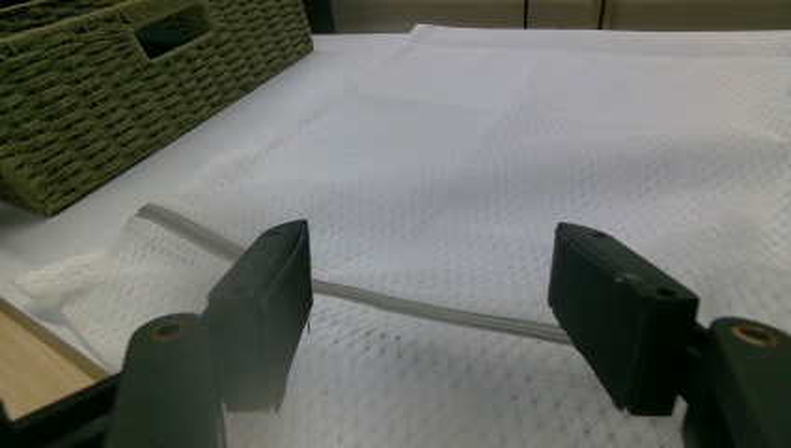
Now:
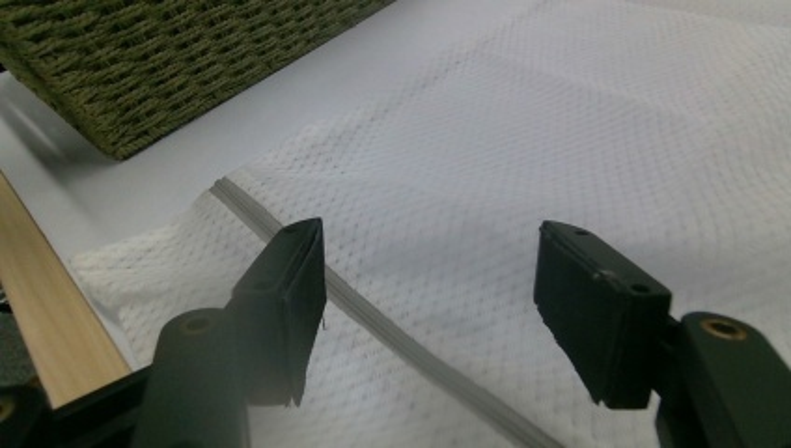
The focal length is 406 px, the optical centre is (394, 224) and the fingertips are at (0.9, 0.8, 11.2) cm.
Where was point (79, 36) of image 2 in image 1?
[8, 113]
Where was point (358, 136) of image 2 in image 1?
[258, 161]
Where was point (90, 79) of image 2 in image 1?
[19, 148]
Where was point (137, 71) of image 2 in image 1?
[61, 139]
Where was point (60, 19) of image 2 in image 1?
out of view
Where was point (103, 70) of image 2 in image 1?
[30, 139]
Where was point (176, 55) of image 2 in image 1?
[96, 123]
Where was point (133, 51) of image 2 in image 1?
[57, 123]
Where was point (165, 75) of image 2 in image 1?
[87, 140]
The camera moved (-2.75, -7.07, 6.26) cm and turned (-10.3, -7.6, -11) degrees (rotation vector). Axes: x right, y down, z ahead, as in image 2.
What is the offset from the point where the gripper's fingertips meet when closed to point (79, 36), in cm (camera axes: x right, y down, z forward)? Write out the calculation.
Match in image 1: (8, 113)
Lens distortion: small
With the camera's turn undone = (8, 113) rotated by (10.3, 7.6, 11) degrees = (107, -20)
Parallax in y = -20 − 36 = -56 px
Pixels from centre = -20 − 224 = -244 px
Depth = (focal length × move down − pixels from centre × move ahead) / parallax = (406 × (-7.07) − (-244) × 6.26) / (-56) = (-2870.42 − (-1527.44)) / (-56) = -1342.98 / (-56) = 24.0 cm
Right of the camera ≈ -18.8 cm
Down from the camera ≈ -11.2 cm
Offset = (right, down, depth) − fingertips = (-18.8, -11.2, 24.0) − (0.9, 0.8, 11.2) = (-19.7, -12.0, 12.8) cm
Between the fingers? no
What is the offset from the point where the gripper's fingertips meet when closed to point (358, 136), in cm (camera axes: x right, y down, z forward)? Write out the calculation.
Match in image 1: (258, 161)
Lens distortion: small
With the camera's turn undone = (258, 161) rotated by (10.3, 7.6, 11) degrees = (332, 66)
Parallax in y = 66 − 136 = -70 px
Pixels from centre = 66 − 224 = -158 px
Depth = (focal length × move down − pixels from centre × move ahead) / parallax = (406 × (-7.07) − (-158) × 6.26) / (-70) = (-2870.42 − (-989.08)) / (-70) = -1881.34 / (-70) = 26.9 cm
Right of the camera = (x − centre x) × depth / focal length = (358 − 394) × 26.9 / 406 = -2.4 cm
Down from the camera = (y − centre y) × depth / focal length = (136 − 224) × 26.9 / 406 = -5.8 cm
Offset = (right, down, depth) − fingertips = (-2.4, -5.8, 26.9) − (0.9, 0.8, 11.2) = (-3.3, -6.6, 15.7) cm
Between the fingers? no
